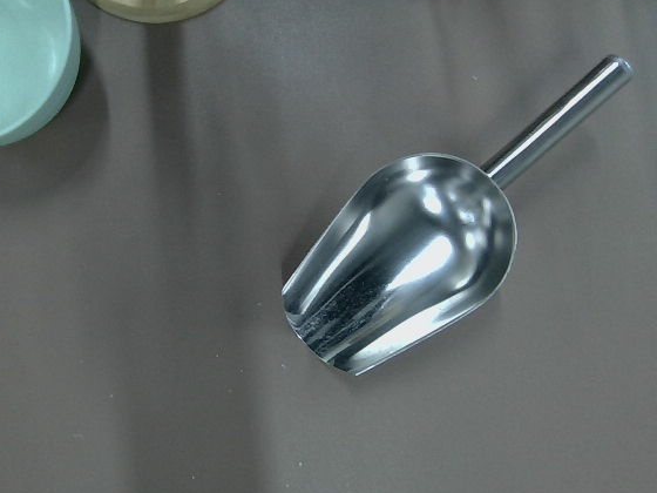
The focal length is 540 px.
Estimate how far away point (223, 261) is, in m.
0.358
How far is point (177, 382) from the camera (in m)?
0.356
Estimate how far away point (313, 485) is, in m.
0.347
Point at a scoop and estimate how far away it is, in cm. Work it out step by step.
Pixel: (418, 248)
Edge pixels: (436, 154), (506, 273)
Apparent span = sqrt((506 - 436)**2 + (273 - 154)**2) = 138 px
Actual span ~ 7.9 cm
Depth = focal length * actual span / apparent span = 540 * 7.9 / 138 = 30.9 cm
